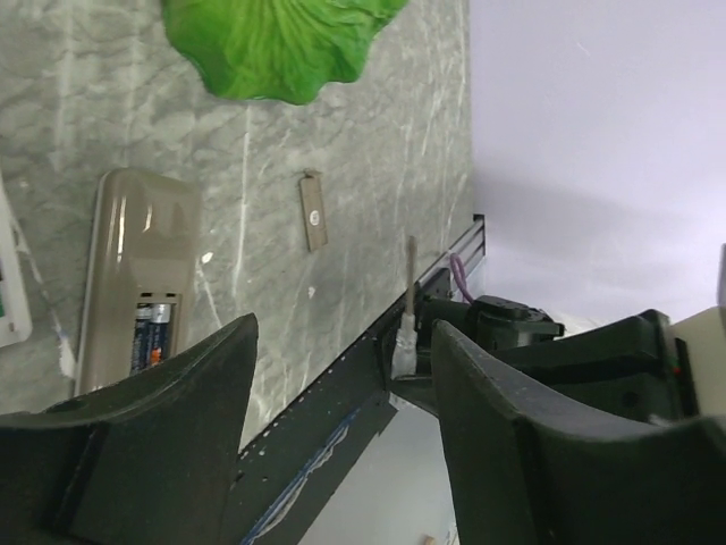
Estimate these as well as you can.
Tell me the distance from the viewpoint to the remote at column 136, row 250.
(A) 19.4cm (B) 41.6cm (C) 9.1cm (D) 89.1cm
A
Tell me the distance from the viewpoint to the surface at column 305, row 376.
(A) 35.1cm (B) 70.7cm (C) 142.4cm
A
Tell me the distance from the viewpoint to the surface at column 655, row 377.
(A) 4.6cm (B) 2.4cm (C) 9.1cm (D) 18.0cm
D
Tell me the distance from the viewpoint to the surface at column 593, row 47.
(A) 33.6cm (B) 57.4cm
B
Tell me the distance from the viewpoint to the surface at column 348, row 334.
(A) 26.9cm (B) 40.4cm
B
